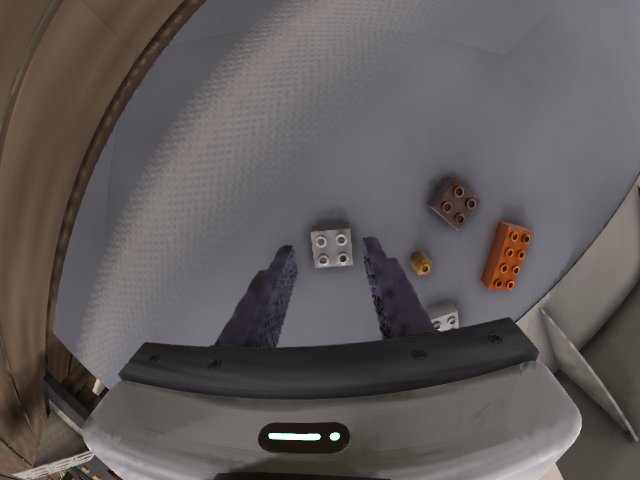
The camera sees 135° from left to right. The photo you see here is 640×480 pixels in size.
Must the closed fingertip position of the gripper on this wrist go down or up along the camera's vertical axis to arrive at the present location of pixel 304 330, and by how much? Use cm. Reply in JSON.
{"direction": "down", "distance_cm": 8.2}

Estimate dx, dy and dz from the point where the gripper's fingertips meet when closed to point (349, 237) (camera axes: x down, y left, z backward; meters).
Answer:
(-0.014, -0.016, -0.009)

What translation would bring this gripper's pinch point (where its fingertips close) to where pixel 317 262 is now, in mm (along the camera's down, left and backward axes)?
(7, 9, -18)

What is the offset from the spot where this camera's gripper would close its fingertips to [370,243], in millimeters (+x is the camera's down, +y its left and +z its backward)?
(-10, -28, 22)

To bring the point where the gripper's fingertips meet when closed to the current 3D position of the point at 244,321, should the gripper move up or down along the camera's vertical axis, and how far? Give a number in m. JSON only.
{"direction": "down", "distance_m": 0.023}

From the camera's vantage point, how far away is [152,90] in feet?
0.654

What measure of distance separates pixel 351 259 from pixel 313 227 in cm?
4.2

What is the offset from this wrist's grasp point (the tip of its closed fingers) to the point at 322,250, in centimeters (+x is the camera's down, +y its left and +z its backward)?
(-0.3, 0.5, -1.4)

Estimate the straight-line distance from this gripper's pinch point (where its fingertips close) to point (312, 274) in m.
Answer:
0.049

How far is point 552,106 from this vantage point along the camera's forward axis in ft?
0.597

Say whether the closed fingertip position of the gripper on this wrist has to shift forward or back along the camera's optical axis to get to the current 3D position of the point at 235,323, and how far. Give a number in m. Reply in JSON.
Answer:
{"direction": "back", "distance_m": 0.098}

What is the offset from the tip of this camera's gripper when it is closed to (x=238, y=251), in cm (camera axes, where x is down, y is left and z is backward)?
(-0.1, 8.3, -3.9)

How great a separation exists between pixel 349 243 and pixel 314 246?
2.8 centimetres

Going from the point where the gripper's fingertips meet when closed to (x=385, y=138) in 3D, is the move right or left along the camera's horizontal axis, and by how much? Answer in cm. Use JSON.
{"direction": "right", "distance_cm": 4.7}

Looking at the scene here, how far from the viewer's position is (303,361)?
7.0 centimetres

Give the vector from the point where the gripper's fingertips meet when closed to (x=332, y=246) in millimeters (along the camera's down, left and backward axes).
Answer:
(-7, -3, -12)

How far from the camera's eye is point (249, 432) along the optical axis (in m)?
0.047

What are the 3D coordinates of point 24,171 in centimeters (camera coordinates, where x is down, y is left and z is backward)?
(-7.6, 32.8, -16.6)

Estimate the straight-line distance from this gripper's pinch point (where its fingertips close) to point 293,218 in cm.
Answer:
5.0

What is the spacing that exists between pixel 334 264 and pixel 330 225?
3.3 cm
